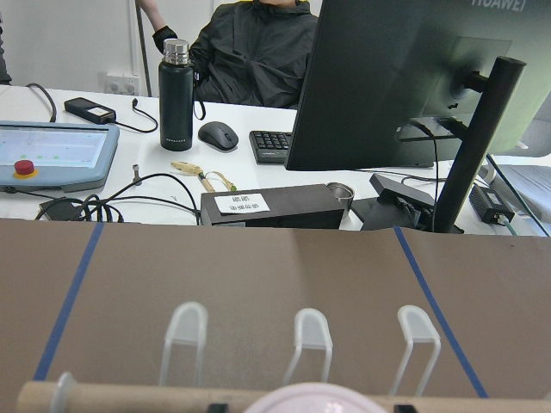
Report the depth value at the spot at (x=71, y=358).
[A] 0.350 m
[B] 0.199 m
A
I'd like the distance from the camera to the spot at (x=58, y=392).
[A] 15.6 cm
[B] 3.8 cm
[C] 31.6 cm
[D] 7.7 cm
A
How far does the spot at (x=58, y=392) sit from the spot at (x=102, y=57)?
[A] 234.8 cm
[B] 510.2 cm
A
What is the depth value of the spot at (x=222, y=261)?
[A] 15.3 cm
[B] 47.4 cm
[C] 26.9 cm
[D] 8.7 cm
B
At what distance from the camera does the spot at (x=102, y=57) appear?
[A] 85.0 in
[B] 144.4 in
A
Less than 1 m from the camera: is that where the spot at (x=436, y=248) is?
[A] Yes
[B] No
A
